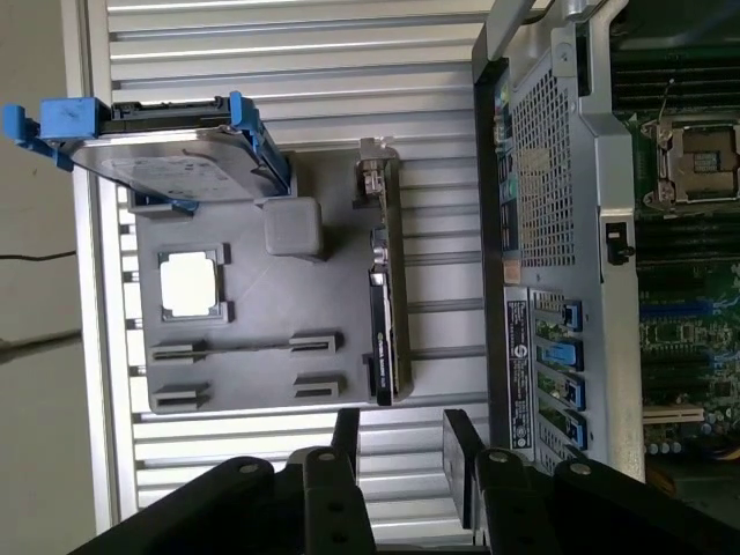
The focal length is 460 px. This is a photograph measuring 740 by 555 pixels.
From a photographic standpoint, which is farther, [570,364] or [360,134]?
[360,134]

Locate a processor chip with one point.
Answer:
(191, 283)

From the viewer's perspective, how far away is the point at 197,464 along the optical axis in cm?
38.2

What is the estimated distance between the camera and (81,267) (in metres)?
0.377

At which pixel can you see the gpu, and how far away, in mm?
(387, 303), 299 mm

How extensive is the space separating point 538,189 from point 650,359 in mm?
186

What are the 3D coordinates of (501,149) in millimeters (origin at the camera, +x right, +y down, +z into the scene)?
(98, -100, 342)

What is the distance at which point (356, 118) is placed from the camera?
37.7cm

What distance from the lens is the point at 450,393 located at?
0.381 m

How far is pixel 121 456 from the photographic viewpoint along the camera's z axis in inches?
15.01

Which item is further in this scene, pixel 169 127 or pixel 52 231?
pixel 52 231

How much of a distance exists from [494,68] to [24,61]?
140.7cm

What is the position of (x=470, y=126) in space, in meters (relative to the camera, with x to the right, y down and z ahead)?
(0.082, -0.129, 0.376)

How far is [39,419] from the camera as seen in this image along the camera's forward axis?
1217mm

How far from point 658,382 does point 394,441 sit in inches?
8.52

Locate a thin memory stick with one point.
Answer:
(249, 342)

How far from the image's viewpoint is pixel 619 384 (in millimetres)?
209

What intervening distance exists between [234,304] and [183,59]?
0.208m

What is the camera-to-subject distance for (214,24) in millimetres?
375
